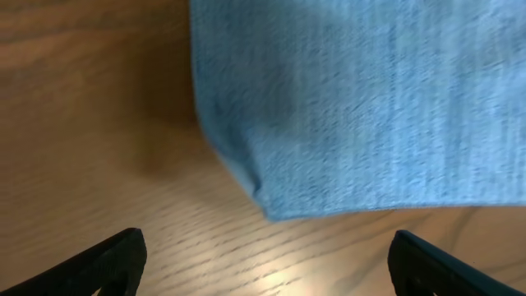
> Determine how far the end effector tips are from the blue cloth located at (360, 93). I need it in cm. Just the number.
11.9
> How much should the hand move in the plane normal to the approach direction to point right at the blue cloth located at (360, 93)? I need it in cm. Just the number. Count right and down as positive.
6.1, -2.9
